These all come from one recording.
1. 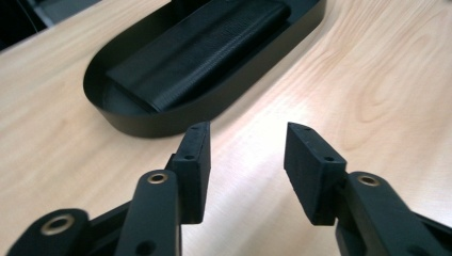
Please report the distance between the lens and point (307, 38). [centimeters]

24.4

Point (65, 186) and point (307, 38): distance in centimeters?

26.3

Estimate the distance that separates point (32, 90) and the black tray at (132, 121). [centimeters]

18.3

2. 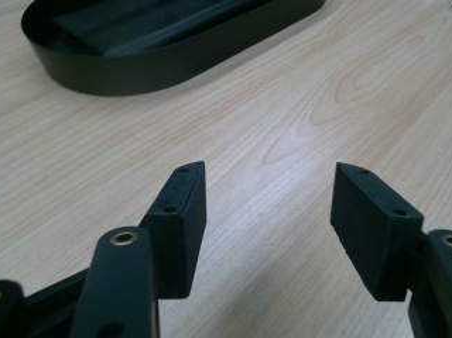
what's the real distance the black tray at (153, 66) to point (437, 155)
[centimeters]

18.4

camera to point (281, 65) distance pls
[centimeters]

23.5

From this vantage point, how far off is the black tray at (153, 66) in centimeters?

20.5

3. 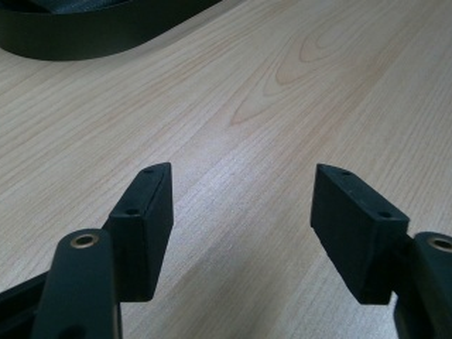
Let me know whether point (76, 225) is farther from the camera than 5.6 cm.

yes

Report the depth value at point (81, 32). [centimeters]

18.0

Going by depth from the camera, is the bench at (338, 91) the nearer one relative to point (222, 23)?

yes

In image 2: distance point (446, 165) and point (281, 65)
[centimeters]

13.2

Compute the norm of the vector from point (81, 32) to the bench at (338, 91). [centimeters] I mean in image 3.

16.1

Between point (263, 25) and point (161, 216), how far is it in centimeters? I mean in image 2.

22.2

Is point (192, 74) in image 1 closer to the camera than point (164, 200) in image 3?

no

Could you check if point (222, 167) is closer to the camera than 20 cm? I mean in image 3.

yes

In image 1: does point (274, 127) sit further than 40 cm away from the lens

no

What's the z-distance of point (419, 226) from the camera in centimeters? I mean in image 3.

13.8

